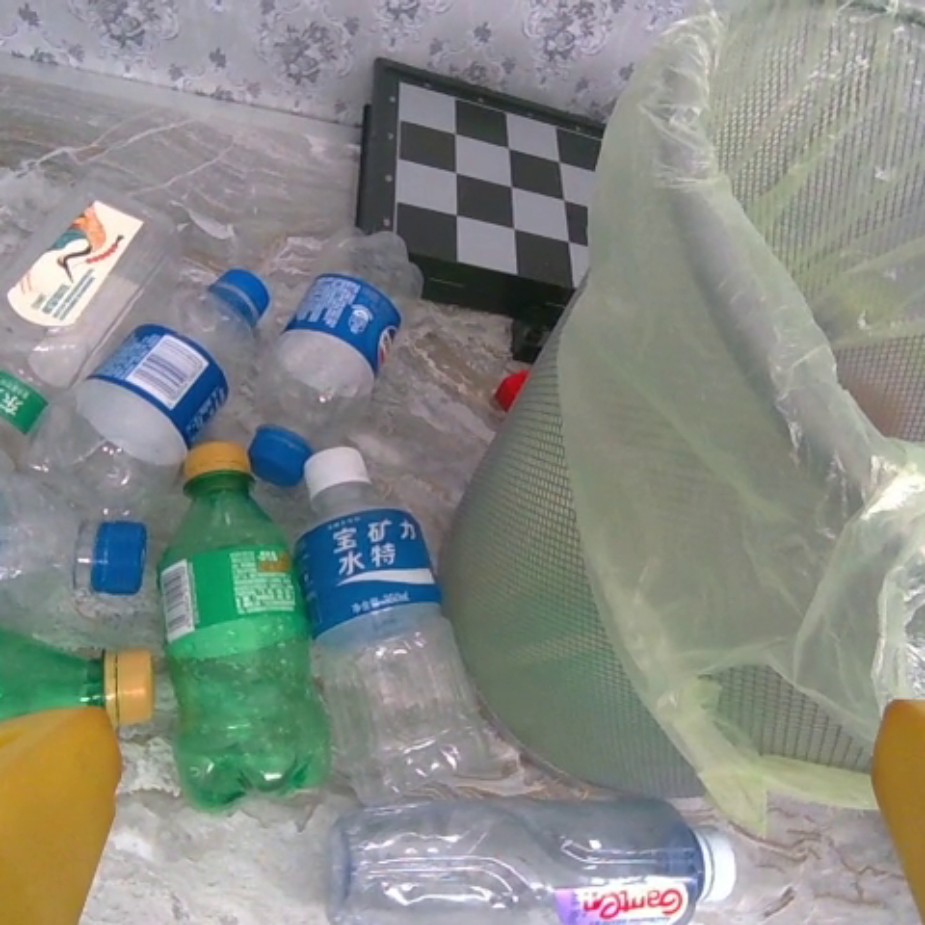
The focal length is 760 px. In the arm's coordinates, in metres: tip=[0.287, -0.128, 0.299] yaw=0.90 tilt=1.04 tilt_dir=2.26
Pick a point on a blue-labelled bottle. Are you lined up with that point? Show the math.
Blue-labelled bottle: at (409, 731)
Spot straight below the gripper: (264, 876)
Gap right in the picture ≈ 0.045 m
Gap up in the picture ≈ 0.052 m
Picture right, in the arm's axes = (cos(yaw), sin(yaw)) = (cos(0.90), sin(0.90)) = (0.622, 0.783)
Picture up, in the arm's axes = (-sin(yaw), cos(yaw)) = (-0.783, 0.622)
Move = gap right × picture right + gap up × picture up = 0.045 × (0.622, 0.783) + 0.052 × (-0.783, 0.622) = (-0.013, 0.068) m
Goal = tip + move = (0.287, -0.128) + (-0.013, 0.068) = (0.274, -0.060) m
Distance to move = √((-0.013)² + 0.068²) = 0.069 m
Lined up (within 0.02 m)? 0.069 ≥ 0.02, so no
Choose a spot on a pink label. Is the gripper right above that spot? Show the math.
Pink label: at (629, 897)
Spot straight below the gripper: (264, 876)
Gap right in the picture ≈ 0.145 m
Gap up in the picture ≈ -0.006 m
Picture right, in the arm's axes = (cos(yaw), sin(yaw)) = (cos(0.90), sin(0.90)) = (0.622, 0.783)
Picture up, in the arm's axes = (-sin(yaw), cos(yaw)) = (-0.783, 0.622)
Move = gap right × picture right + gap up × picture up = 0.145 × (0.622, 0.783) + (-0.006) × (-0.783, 0.622) = (0.095, 0.110) m
Goal = tip + move = (0.287, -0.128) + (0.095, 0.110) = (0.382, -0.018) m
Distance to move = √(0.095² + 0.110²) = 0.145 m
Lined up (within 0.02 m)? 0.145 ≥ 0.02, so no
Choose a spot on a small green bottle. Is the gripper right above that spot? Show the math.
Small green bottle: at (255, 733)
Spot straight below the gripper: (264, 876)
Gap right in the picture ≈ -0.015 m
Gap up in the picture ≈ 0.047 m
Picture right, in the arm's axes = (cos(yaw), sin(yaw)) = (cos(0.90), sin(0.90)) = (0.622, 0.783)
Picture up, in the arm's axes = (-sin(yaw), cos(yaw)) = (-0.783, 0.622)
Move = gap right × picture right + gap up × picture up = -0.015 × (0.622, 0.783) + 0.047 × (-0.783, 0.622) = (-0.046, 0.017) m
Goal = tip + move = (0.287, -0.128) + (-0.046, 0.017) = (0.241, -0.111) m
Distance to move = √((-0.046)² + 0.017²) = 0.049 m
Lined up (within 0.02 m)? 0.049 ≥ 0.02, so no
